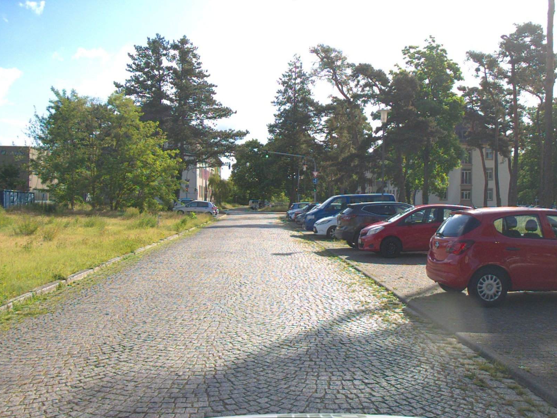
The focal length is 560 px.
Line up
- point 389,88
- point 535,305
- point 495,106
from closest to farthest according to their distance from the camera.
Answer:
point 535,305 → point 389,88 → point 495,106

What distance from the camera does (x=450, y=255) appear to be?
896cm

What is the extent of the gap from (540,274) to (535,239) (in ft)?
1.67

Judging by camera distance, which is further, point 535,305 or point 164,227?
point 164,227

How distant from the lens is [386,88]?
52.8m

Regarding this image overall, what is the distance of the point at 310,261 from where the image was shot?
47.7ft

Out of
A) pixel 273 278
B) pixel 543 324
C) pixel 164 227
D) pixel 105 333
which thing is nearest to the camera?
pixel 105 333

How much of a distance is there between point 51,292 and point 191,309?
356cm

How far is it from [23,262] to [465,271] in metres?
9.34

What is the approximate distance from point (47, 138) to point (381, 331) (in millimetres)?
45431

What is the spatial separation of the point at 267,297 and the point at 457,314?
2.83 m

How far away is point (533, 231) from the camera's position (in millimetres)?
8960

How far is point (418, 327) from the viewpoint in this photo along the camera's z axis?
23.7 feet

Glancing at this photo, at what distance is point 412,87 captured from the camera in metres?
50.5

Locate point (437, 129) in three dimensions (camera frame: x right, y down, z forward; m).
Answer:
(14.67, -6.96, 51.55)

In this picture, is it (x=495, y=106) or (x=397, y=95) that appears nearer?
(x=397, y=95)

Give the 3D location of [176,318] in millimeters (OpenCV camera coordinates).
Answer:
(-1292, 1325, 7164)

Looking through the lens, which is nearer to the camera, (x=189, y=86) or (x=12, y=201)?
(x=12, y=201)

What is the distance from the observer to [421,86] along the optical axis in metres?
62.9

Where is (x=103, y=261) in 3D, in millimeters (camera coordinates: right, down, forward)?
(-4292, 1220, 13877)

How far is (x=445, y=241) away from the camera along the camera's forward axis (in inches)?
361

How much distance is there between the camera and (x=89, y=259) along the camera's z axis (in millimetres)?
13610

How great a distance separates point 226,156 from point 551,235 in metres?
60.5
